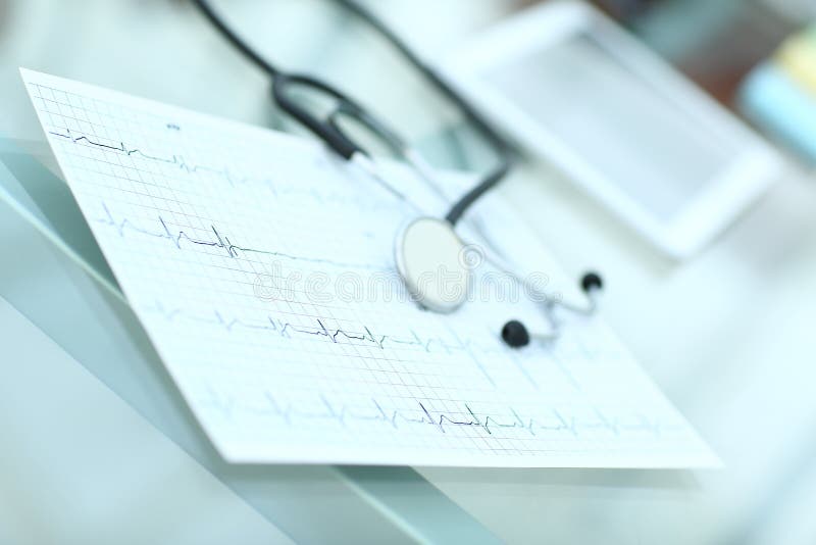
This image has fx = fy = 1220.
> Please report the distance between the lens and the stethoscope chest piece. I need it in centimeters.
~55.4 cm.
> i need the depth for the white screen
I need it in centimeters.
~73.4 cm.
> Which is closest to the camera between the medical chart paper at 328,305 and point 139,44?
The medical chart paper at 328,305.
